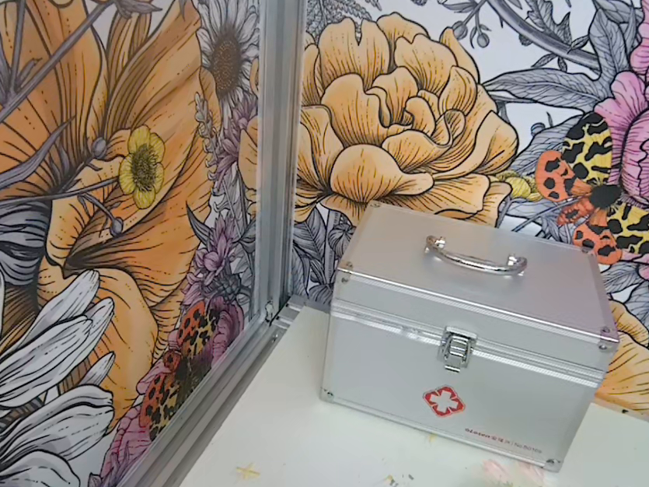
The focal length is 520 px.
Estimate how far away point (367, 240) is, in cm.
54.2
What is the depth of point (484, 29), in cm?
51.5
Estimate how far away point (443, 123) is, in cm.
57.2
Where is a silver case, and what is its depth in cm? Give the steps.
Position in the image: (535, 322)
Edges: (335, 286), (605, 372)
Apparent size = sqrt((605 - 335)^2 + (372 - 286)^2) = 283 px
Actual size: about 24.8 cm
Distance from the camera = focal length * actual size / apparent size = 520 * 24.8 / 283 = 45.6 cm
